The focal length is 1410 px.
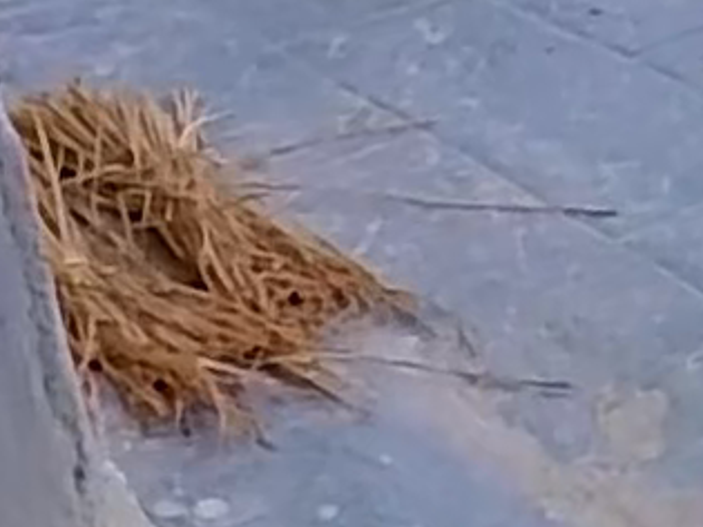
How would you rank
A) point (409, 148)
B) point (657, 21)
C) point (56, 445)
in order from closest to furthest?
point (56, 445), point (409, 148), point (657, 21)

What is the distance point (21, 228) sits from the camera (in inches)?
25.89

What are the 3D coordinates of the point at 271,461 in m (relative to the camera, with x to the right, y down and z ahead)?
(-0.054, 0.134, 0.966)

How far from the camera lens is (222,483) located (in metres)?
0.945

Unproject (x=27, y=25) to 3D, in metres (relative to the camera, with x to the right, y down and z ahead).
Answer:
(-0.382, -0.282, 1.713)

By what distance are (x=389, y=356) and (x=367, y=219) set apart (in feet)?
0.742

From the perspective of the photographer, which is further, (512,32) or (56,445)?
(512,32)

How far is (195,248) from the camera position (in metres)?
1.200

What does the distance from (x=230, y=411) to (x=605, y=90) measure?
0.700 m

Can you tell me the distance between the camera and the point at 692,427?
1.050m

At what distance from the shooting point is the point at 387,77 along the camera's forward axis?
1.566 m

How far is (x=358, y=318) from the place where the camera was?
1138 millimetres

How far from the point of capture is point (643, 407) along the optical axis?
1075 mm

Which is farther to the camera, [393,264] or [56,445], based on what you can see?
[393,264]

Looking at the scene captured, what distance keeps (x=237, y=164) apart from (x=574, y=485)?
53.0 cm

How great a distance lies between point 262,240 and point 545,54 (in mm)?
574

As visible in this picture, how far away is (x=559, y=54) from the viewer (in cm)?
160.4

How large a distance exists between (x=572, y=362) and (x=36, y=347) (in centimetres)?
54.1

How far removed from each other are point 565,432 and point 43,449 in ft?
1.527

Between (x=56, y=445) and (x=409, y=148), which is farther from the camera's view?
(x=409, y=148)

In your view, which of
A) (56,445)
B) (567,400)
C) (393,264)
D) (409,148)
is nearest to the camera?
(56,445)

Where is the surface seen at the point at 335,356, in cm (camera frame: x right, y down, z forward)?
(-1.1, 7.0, 107.2)

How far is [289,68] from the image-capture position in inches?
63.84
